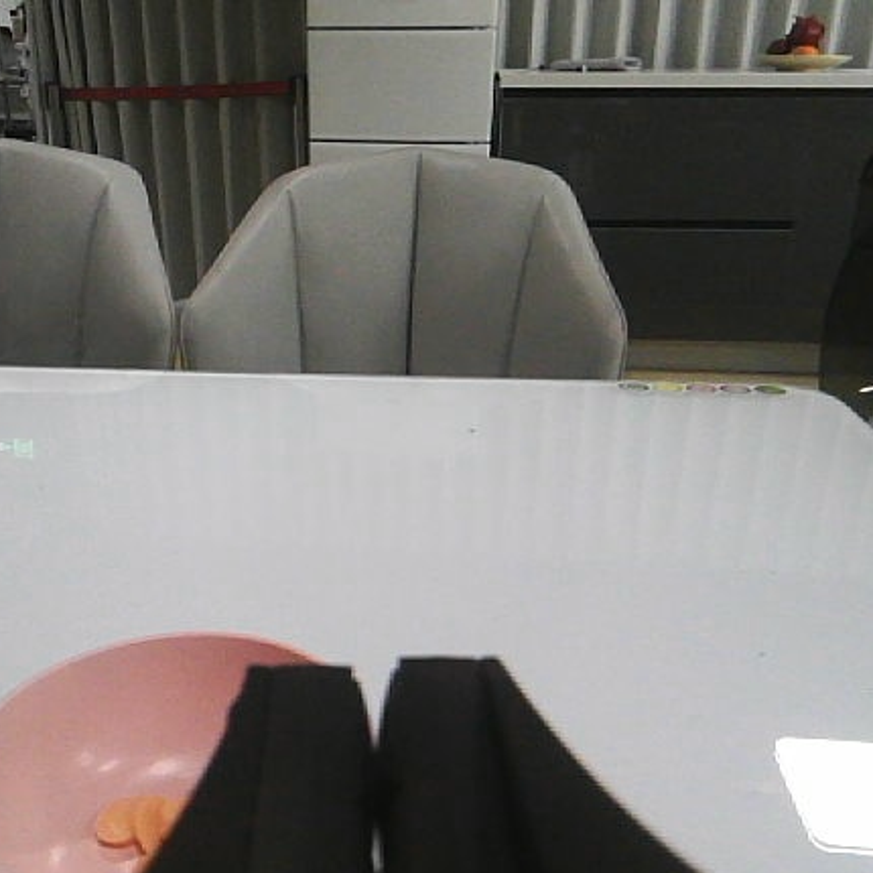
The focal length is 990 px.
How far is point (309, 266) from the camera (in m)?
1.23
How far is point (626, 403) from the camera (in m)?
0.85
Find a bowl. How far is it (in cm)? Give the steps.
Position in the image: (124, 719)
Endpoints: (27, 682), (168, 795)
Span in pixels = sqrt((168 - 27)^2 + (795 - 682)^2) = 181 px
True span ≈ 7.2 cm
Depth = focal length * true span / span in pixels = 990 * 7.2 / 181 = 39.4 cm
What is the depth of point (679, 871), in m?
0.08
